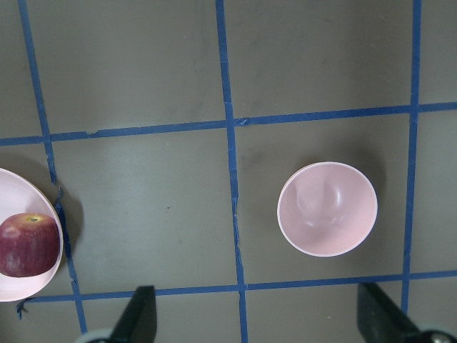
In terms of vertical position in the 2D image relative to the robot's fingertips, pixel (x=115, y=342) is further down.
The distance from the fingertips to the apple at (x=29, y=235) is 345 mm.
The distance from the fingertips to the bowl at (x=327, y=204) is 310 mm.
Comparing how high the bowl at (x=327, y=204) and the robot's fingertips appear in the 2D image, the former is higher.
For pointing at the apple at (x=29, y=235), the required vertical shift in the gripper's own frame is down.
